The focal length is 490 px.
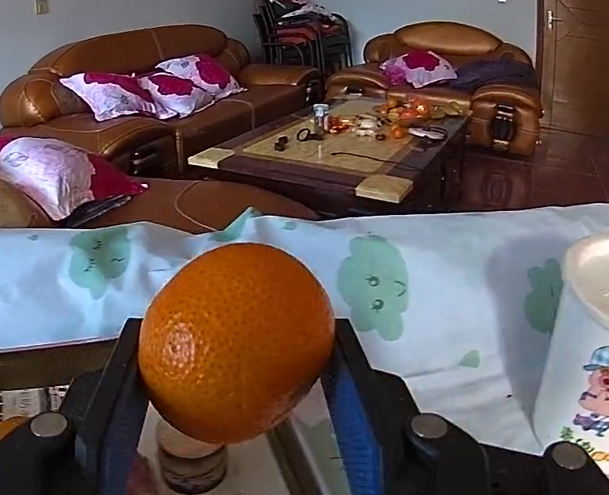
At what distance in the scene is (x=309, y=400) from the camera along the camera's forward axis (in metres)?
0.263

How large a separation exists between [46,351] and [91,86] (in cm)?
234.2

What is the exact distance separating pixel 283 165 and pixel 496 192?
5.258 feet

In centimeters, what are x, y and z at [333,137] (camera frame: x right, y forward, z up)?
(11.7, 185.8, 42.2)

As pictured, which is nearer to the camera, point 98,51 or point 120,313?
point 120,313

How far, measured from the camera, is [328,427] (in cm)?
24.7

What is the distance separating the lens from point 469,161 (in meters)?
3.005

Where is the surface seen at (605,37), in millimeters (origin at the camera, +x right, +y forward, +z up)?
(2651, 3305, 1677)

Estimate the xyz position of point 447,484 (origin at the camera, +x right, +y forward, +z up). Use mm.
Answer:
(23, 68, -37)

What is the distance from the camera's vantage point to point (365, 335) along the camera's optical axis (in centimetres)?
28.8

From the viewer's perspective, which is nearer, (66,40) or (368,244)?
(368,244)

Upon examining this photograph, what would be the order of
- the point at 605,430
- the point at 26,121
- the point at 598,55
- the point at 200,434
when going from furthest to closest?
the point at 598,55
the point at 26,121
the point at 605,430
the point at 200,434

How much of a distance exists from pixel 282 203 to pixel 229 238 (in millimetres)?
1162

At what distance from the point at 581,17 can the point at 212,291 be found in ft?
14.605

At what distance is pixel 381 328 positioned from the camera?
290mm

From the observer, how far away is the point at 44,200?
46.26 inches

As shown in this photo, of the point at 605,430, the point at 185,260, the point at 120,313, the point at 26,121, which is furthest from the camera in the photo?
the point at 26,121

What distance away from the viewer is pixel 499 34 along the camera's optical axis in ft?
11.939

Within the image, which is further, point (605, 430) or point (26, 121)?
point (26, 121)

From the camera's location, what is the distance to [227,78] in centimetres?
304.9

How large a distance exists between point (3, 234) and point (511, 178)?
2.987 metres

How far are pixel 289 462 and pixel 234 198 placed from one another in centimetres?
130.7

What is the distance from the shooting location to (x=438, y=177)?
185.1cm
